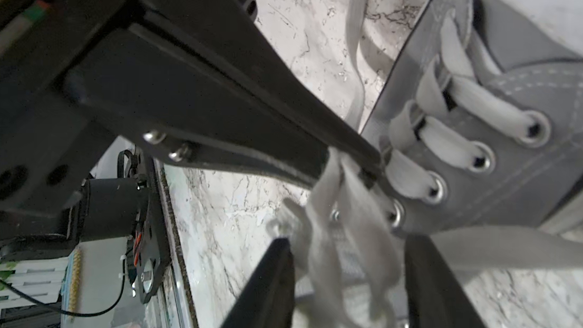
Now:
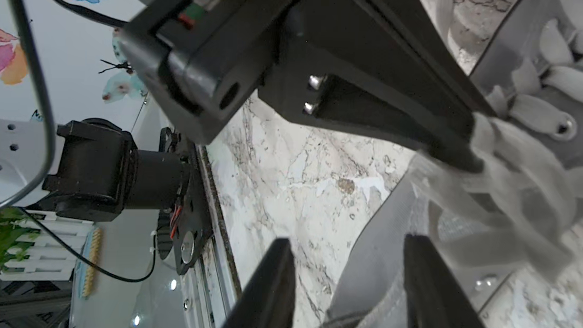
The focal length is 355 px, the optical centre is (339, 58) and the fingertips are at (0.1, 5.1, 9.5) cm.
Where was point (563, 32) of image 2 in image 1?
[439, 75]
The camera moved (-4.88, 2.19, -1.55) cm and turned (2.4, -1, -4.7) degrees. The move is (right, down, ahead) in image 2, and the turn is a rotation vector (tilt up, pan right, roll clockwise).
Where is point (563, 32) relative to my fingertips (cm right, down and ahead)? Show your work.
In image 1: (439, 75)
Lens distortion: small
With the camera's turn undone = (439, 75) rotated by (-2.4, 1, 4.7) degrees = (444, 99)
Shift in x = 444 - 563 = -119 px
Pixels from centre = 444 - 339 = 105 px
Depth = (focal length * move right - pixels from centre * move ahead) / shift = (355 * (-4.88) - 105 * (-1.55)) / (-119) = (-1732.4 - (-162.75)) / (-119) = -1569.65 / (-119) = 13.2 cm
Right of the camera = (x - centre x) * depth / focal length = (563 - 339) * 13.2 / 355 = 8.3 cm
Down from the camera = (y - centre y) * depth / focal length = (32 - 58) * 13.2 / 355 = -1.0 cm
From the fingertips = (right, down, depth) - fingertips = (8.3, -1.0, 13.2) - (0.1, 5.1, 9.5) = (8.2, -6.1, 3.7) cm
Is that point where the fingertips would close? no
